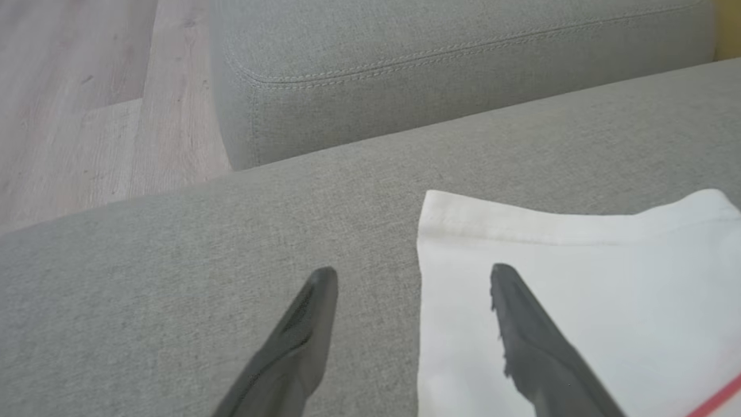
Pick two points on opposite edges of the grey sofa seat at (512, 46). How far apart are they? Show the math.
Physical size ≈ 53.6 cm
Edge pixels: (213, 54), (713, 42)
Size in the image = √((713 - 213)² + (54 - 42)²) = 500 px
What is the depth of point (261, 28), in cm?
35.1
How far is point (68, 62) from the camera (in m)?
0.978
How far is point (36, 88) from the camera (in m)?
0.916
